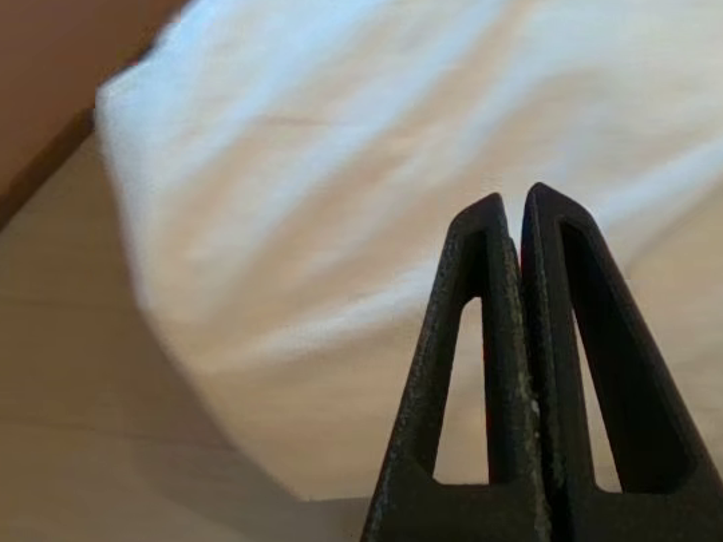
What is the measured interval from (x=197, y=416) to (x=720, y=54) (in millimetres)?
785

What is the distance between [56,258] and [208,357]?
829mm

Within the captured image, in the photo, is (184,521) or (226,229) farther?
(184,521)

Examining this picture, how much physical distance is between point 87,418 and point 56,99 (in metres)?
0.687

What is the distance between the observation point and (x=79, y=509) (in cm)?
99.1

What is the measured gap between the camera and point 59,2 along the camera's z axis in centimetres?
153.5

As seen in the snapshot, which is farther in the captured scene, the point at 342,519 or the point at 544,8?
the point at 342,519

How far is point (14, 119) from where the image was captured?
1437mm

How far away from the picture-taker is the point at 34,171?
1.472 meters

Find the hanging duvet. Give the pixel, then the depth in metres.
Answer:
[719,139], 0.427 metres

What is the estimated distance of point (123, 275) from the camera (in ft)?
4.121

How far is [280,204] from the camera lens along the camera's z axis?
0.507 m

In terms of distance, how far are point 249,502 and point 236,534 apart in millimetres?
38

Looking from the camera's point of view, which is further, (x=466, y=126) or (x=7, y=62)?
(x=7, y=62)

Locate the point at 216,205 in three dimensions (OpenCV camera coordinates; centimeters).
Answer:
(-8.3, -3.9, 51.7)

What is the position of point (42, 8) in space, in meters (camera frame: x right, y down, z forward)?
(-0.528, -0.440, 1.489)

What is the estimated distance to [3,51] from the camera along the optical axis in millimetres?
1402

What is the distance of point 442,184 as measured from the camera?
0.482 meters
